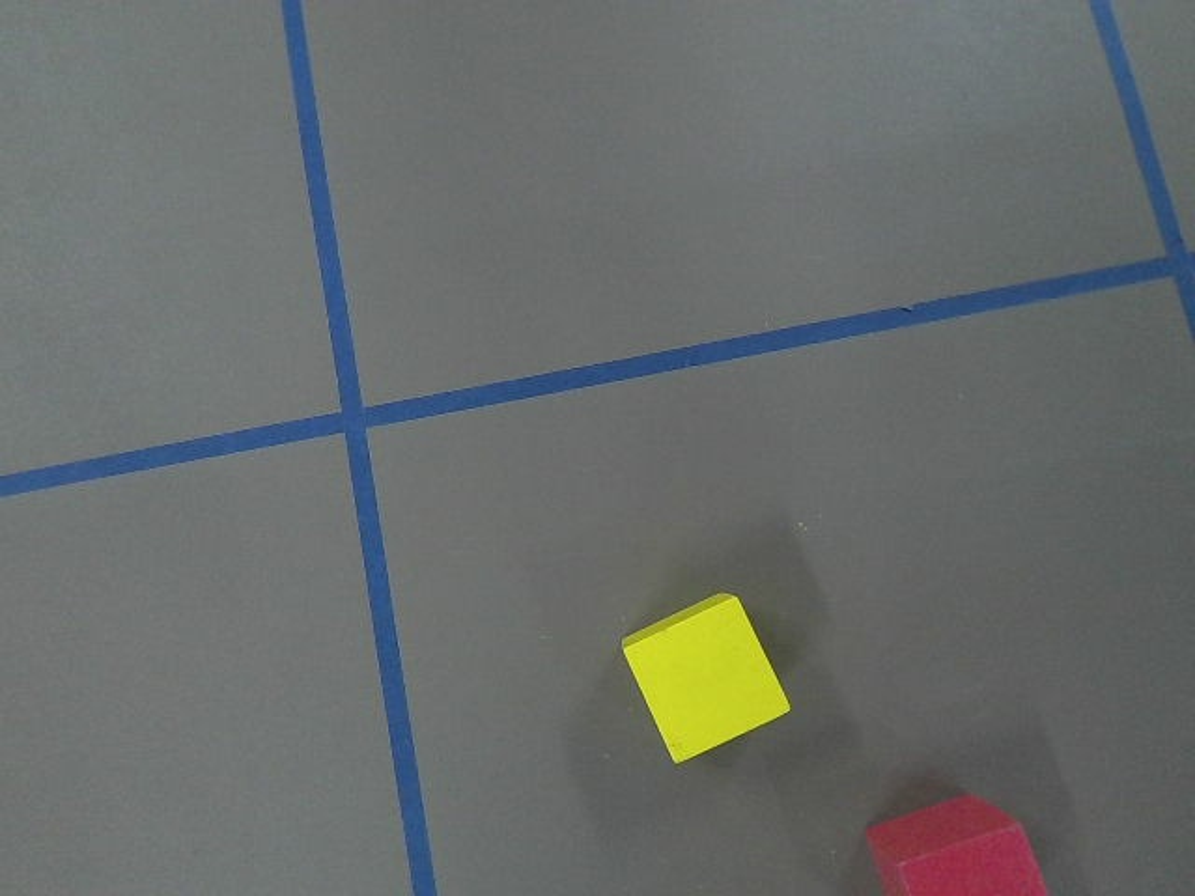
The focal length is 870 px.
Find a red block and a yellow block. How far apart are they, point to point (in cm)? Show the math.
Red block: at (956, 848), depth ≈ 33.8 cm
Yellow block: at (702, 672), depth ≈ 34.2 cm
Difference across the image ≈ 12.0 cm
Depth difference = 34.2 - 33.8 = 0.4 cm
Straight-line distance = √(difference across the image² + depth difference²) = √(12.0² + 0.4²) = 12.0 cm
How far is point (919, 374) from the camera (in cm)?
40.5
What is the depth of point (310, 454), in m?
0.405
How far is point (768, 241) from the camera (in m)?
0.414
